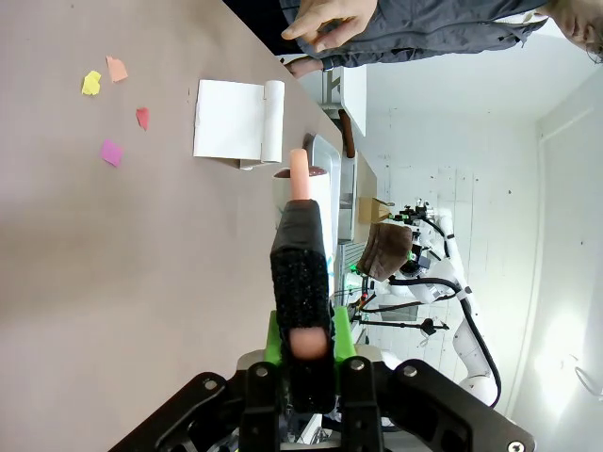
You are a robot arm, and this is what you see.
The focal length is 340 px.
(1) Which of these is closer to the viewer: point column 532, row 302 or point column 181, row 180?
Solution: Point column 181, row 180.
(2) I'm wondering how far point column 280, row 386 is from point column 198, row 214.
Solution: 0.35 meters.
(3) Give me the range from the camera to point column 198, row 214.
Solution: 0.42 meters.
